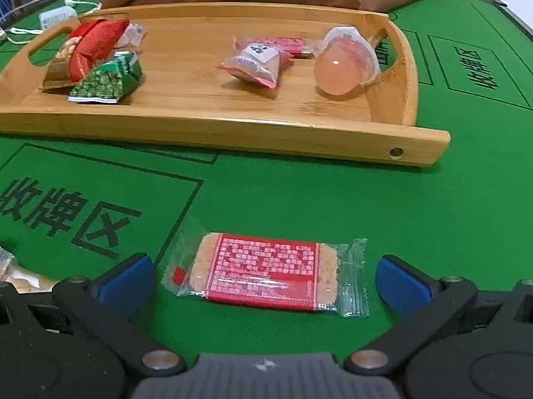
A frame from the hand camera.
**Question:** To pick up the red label at (253,271), how wide is it across?
**Answer:** I'd say 0.046 m.

**Question:** Not the pixel distance, the real one: how far is the bamboo tray at (178,89) from the red label at (253,271)?
**Answer:** About 0.167 m.

**Question:** Which object, the red label at (253,271) or the bamboo tray, has more distance to the camera?
**Answer:** I think the bamboo tray.

